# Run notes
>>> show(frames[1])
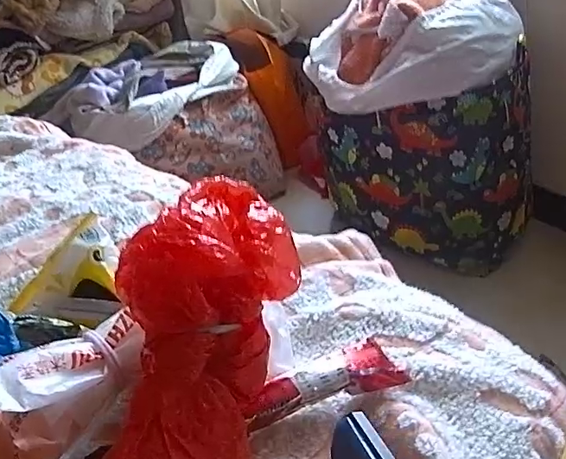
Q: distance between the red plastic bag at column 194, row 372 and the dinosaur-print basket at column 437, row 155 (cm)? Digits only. 96.3
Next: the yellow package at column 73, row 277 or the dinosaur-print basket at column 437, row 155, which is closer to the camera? yellow package
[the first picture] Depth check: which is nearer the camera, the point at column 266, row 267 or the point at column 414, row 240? point at column 266, row 267
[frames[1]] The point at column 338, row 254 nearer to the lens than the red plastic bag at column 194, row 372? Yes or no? No
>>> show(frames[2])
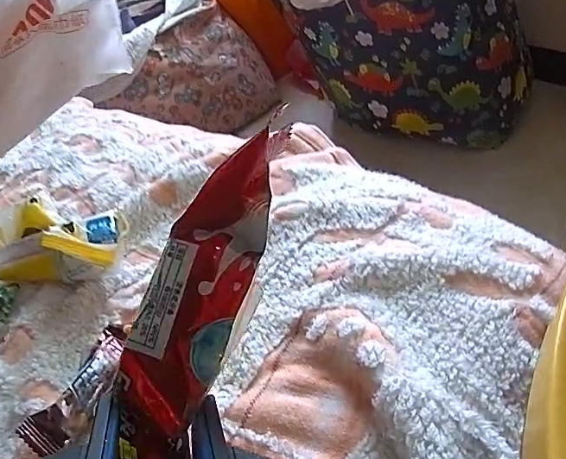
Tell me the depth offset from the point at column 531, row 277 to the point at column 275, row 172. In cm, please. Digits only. 8.4
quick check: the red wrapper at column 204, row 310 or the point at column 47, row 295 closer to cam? red wrapper at column 204, row 310
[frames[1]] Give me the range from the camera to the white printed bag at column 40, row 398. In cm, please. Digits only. 18.3
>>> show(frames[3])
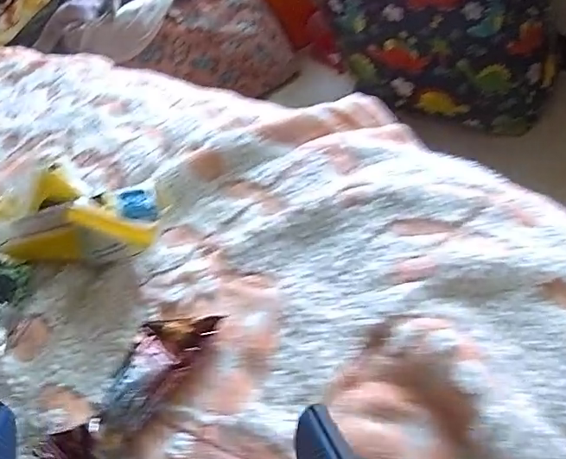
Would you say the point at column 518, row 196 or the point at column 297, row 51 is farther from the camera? point at column 297, row 51
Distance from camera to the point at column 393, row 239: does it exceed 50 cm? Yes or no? No
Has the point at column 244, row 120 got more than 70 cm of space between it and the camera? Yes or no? No
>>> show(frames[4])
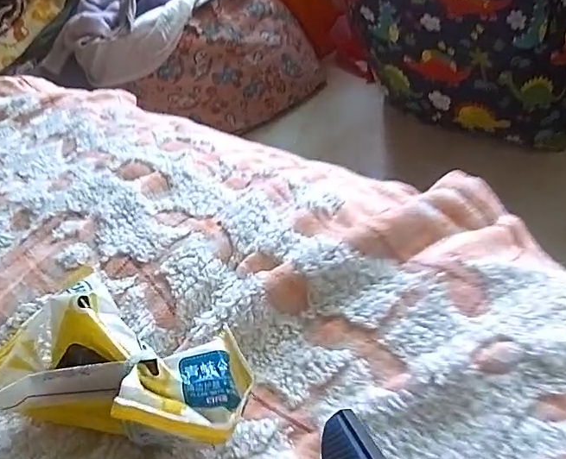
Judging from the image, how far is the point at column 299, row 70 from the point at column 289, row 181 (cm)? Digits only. 113.6
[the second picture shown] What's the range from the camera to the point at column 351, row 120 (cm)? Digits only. 130.2
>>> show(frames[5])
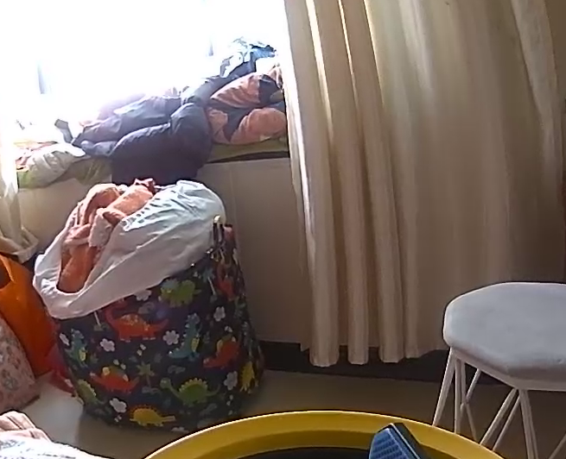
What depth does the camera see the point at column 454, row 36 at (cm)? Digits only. 117.6
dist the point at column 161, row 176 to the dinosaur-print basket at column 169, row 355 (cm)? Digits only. 56.8
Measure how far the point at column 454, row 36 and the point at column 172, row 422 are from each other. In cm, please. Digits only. 117.7
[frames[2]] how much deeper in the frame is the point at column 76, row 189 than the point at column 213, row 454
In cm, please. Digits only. 24.5
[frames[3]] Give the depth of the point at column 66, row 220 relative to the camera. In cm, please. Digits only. 23.4
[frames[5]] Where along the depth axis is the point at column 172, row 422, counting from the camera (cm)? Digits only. 125.4
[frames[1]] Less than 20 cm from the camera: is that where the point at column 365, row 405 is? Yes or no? No
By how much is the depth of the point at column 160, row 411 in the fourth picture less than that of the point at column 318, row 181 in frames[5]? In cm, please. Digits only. 114.8
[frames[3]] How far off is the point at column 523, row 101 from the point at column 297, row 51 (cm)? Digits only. 75.5
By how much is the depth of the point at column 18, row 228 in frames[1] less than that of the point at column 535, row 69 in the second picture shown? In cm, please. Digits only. 84.3
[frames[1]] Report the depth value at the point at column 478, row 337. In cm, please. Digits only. 30.4
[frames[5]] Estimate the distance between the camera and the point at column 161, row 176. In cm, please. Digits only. 153.3
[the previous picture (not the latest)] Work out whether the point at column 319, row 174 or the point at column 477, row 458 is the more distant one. point at column 319, row 174
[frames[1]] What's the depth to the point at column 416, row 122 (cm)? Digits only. 104.7
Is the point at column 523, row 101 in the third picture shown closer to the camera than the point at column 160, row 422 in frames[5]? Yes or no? Yes
